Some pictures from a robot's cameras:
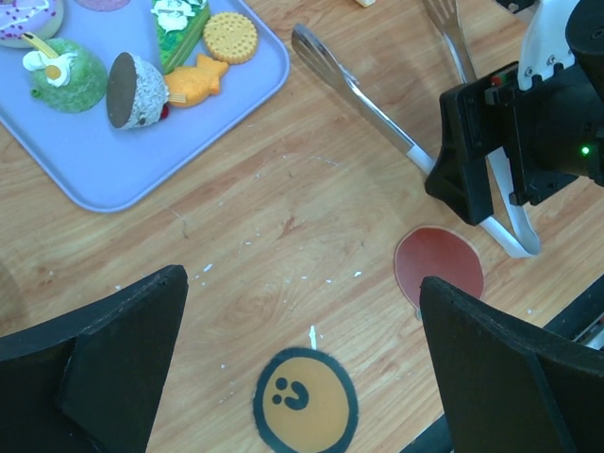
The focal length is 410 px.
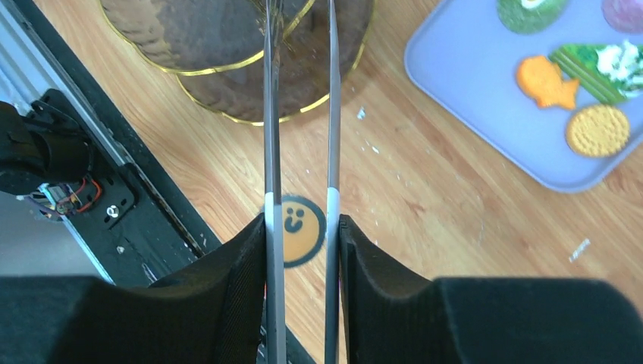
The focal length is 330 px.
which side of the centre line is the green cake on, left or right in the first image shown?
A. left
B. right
A
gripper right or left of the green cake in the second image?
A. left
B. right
A
